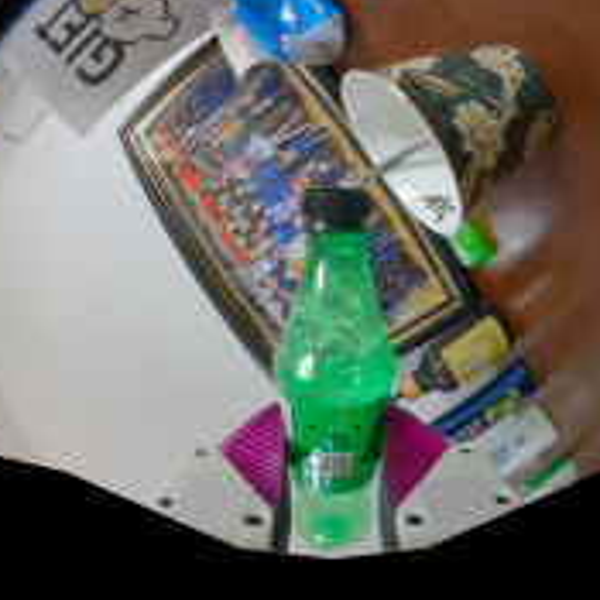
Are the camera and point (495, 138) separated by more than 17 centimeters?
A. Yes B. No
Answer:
B. No
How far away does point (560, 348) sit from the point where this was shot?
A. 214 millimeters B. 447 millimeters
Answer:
A. 214 millimeters
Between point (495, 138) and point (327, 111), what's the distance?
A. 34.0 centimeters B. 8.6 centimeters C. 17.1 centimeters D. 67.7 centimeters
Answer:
A. 34.0 centimeters
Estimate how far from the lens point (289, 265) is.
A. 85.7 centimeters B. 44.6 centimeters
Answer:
B. 44.6 centimeters
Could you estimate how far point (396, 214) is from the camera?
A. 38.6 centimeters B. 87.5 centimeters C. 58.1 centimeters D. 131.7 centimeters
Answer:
A. 38.6 centimeters
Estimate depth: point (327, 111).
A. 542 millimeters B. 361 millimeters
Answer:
B. 361 millimeters
